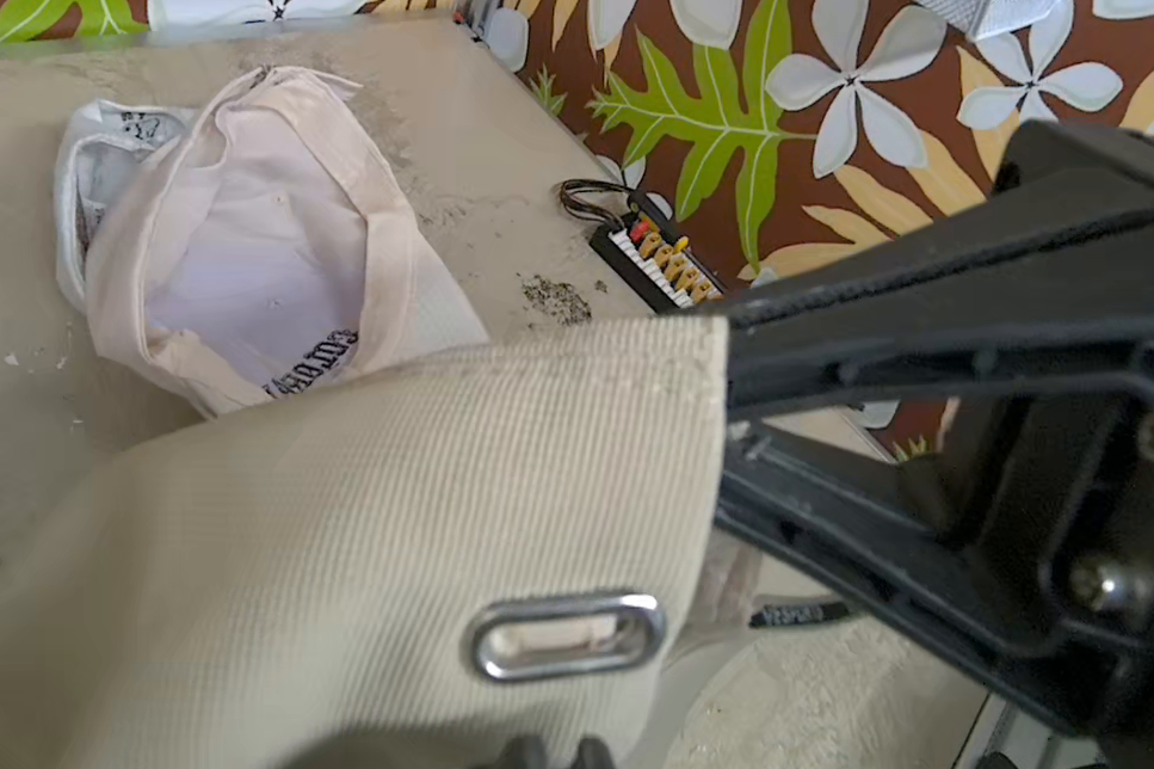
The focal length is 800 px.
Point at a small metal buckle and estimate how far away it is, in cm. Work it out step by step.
Position in the image: (550, 637)
Endpoints: (465, 646), (664, 628)
Span in the image = √((664 - 465)² + (646 - 628)²) = 200 px
Physical span ≈ 2.4 cm
Distance = focal length × physical span / span in the image = 800 × 2.4 / 200 = 9.6 cm
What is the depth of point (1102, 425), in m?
0.10
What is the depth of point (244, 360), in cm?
45.2
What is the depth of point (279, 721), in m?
0.10
